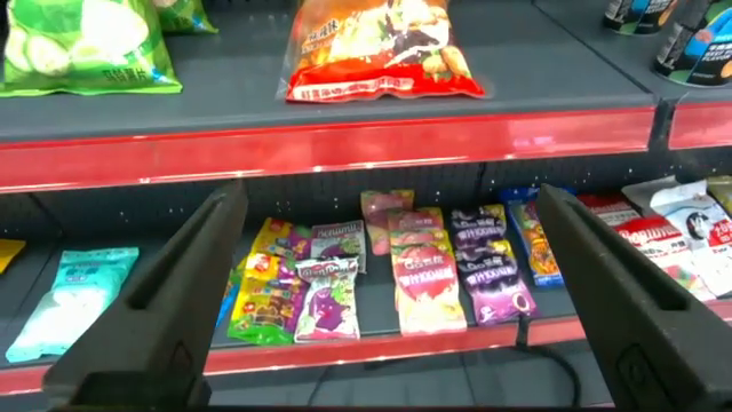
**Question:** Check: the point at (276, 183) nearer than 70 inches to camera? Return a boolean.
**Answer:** true

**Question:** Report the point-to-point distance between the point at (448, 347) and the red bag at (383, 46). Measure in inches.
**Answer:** 19.5 inches

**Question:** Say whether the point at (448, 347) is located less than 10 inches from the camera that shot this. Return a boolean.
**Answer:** false

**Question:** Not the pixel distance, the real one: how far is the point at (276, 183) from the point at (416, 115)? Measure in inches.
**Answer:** 19.1 inches

